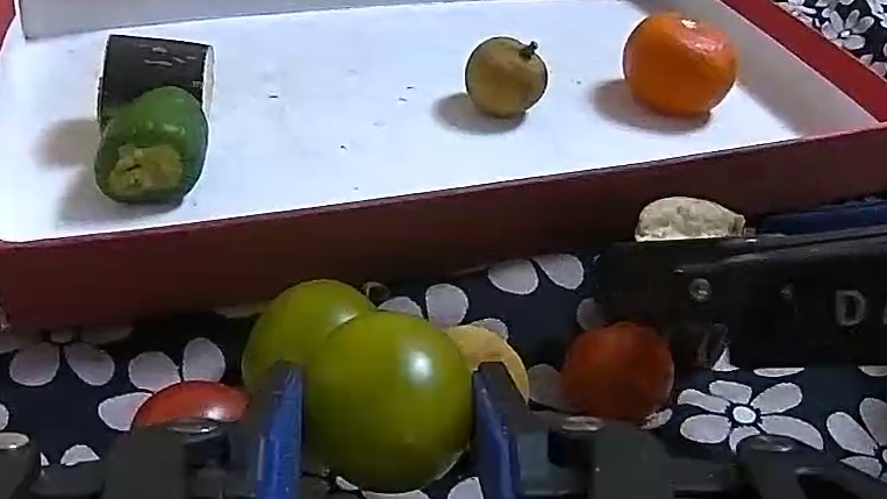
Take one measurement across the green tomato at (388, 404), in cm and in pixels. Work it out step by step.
Physical size ≈ 3.2 cm
Edge pixels: (388, 312), (388, 492)
Apparent size = 492 - 312 = 180 px
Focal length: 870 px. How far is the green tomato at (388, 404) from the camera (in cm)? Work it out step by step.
Depth = focal length · physical size / apparent size = 870 · 3.2 / 180 = 15.5 cm
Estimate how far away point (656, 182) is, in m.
0.23
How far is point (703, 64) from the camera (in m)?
0.31
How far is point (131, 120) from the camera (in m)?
0.24
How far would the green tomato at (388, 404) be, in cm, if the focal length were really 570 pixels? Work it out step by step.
Depth = focal length · physical size / apparent size = 570 · 3.2 / 180 = 10.1 cm
